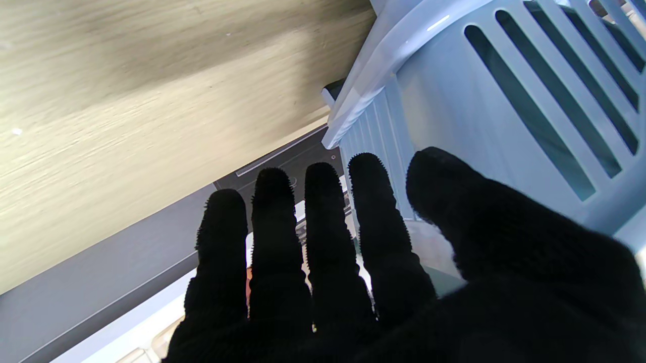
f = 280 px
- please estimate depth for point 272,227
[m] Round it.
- 0.10 m
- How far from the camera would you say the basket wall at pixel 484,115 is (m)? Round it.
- 0.13 m
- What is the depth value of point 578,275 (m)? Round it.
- 0.05 m
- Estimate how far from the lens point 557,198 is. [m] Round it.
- 0.12 m
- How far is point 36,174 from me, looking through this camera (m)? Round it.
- 0.18 m
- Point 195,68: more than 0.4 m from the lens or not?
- nope
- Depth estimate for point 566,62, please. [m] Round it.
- 0.14 m
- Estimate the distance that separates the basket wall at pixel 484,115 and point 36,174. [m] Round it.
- 0.28 m
